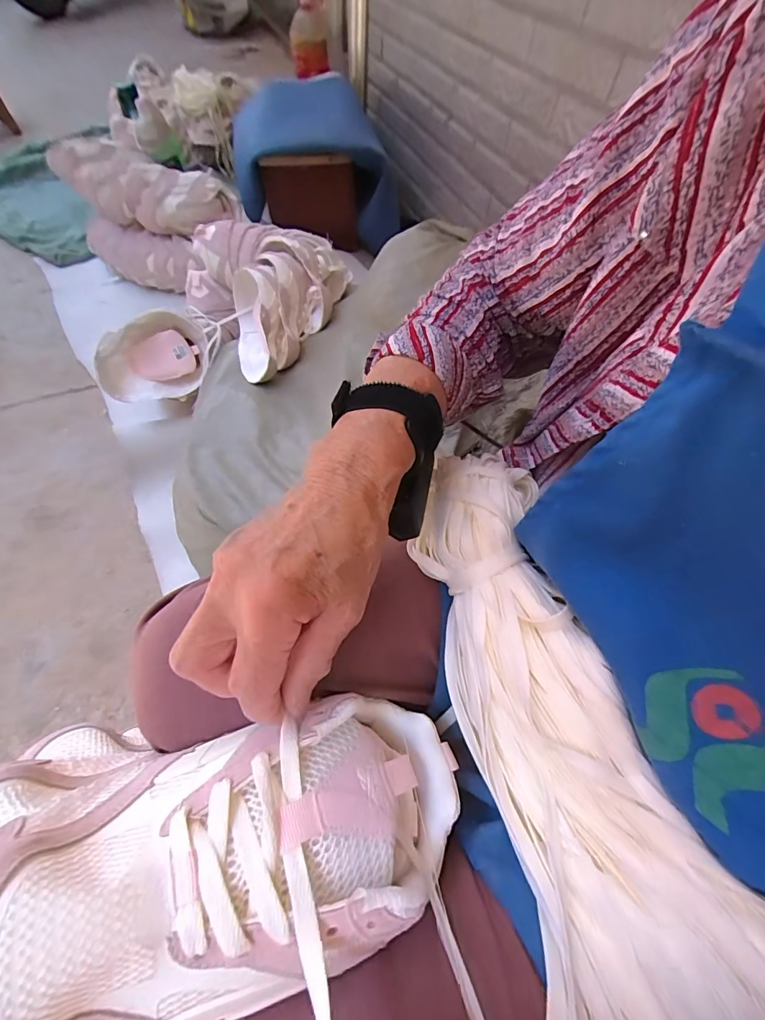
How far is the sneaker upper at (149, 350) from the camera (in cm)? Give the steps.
Endpoints: (94, 357), (210, 357)
True size: about 22.0 cm
Size in the image = 210 - 94 = 116 px
Focal length: about 410 px
Distance from the camera = focal length * true size / size in the image = 410 * 22.0 / 116 = 77.8 cm
